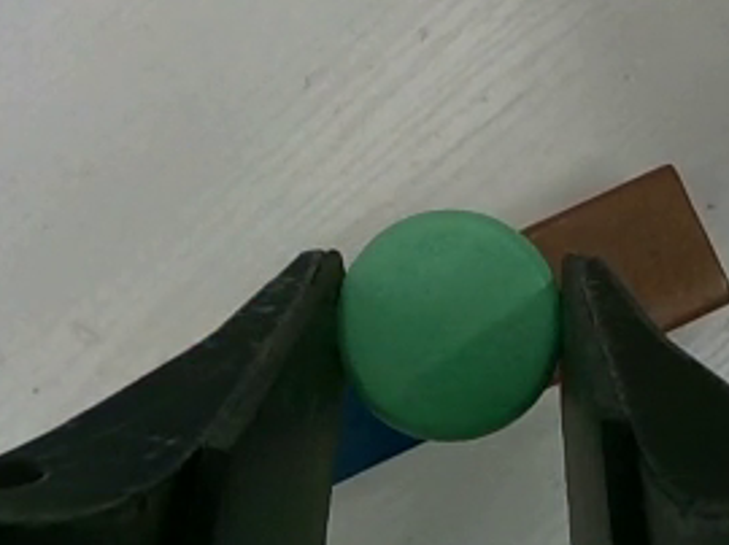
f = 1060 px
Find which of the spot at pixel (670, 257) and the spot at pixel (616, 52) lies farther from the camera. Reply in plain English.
My answer is the spot at pixel (616, 52).
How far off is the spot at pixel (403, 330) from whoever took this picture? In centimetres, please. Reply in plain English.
Around 14.1 cm.
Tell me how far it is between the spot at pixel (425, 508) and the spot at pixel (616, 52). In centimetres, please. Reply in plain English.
Somewhere around 12.2 cm.
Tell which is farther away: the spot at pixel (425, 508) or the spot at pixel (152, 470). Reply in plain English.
The spot at pixel (425, 508).
